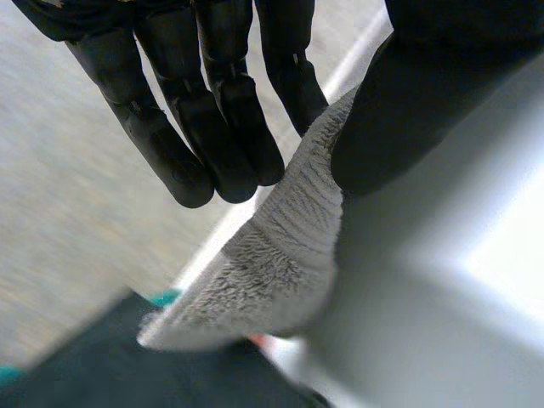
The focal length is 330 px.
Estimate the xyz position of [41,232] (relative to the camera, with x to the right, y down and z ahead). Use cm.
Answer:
(-35.1, 3.9, 50.2)

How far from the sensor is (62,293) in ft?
1.73

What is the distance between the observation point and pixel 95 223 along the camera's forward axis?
0.53m

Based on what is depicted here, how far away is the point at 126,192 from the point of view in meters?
0.55

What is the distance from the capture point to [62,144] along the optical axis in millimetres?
501

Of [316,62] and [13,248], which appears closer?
[13,248]

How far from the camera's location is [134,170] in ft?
1.81

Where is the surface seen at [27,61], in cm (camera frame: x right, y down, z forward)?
(-35.0, -20.8, 47.2)

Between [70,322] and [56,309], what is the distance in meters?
0.03

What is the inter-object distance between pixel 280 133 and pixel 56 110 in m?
0.37

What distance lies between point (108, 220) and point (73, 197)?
62 mm

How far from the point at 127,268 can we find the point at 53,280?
10.9 centimetres

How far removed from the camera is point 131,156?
54.7cm

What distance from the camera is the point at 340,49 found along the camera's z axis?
0.69 m

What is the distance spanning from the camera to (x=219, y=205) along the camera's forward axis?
2.037 ft

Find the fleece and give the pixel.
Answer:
(273, 256)
